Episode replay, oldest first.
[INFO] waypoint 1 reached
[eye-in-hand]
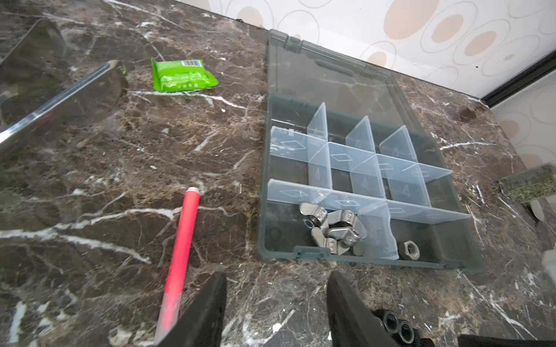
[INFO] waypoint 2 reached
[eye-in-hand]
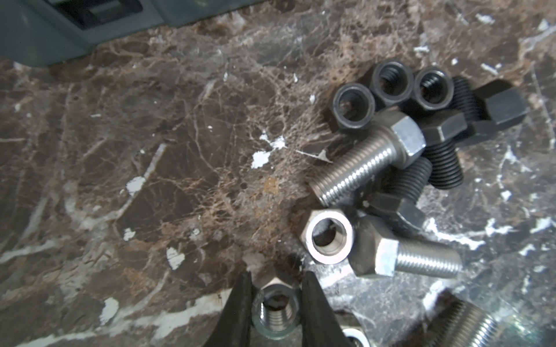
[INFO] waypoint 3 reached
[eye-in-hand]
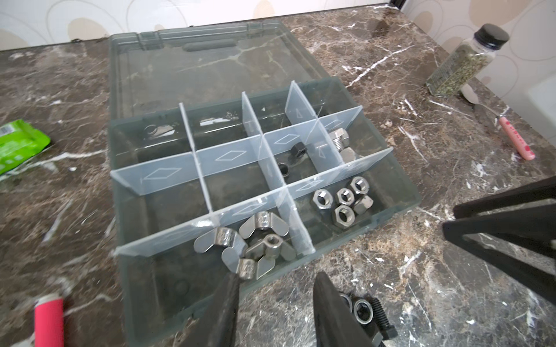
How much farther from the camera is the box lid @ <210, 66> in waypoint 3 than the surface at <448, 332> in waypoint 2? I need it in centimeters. 23.7 centimetres
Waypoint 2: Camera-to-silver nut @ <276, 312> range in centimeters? roughly 9.0 centimetres
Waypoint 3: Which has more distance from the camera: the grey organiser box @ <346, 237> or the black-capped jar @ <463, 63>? the black-capped jar
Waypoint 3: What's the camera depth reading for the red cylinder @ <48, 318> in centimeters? roughly 16.1 centimetres
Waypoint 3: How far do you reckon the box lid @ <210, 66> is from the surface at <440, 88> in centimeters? roughly 42.5 centimetres
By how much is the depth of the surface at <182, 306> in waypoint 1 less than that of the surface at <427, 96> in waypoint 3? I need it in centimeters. 19.9 centimetres
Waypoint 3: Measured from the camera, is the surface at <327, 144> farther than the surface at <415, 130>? no
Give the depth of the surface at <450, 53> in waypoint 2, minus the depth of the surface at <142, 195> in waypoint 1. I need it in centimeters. -10.6 centimetres
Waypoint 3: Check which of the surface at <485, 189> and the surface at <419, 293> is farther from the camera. the surface at <485, 189>
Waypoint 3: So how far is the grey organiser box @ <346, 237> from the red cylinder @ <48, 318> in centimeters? roughly 26.3 centimetres
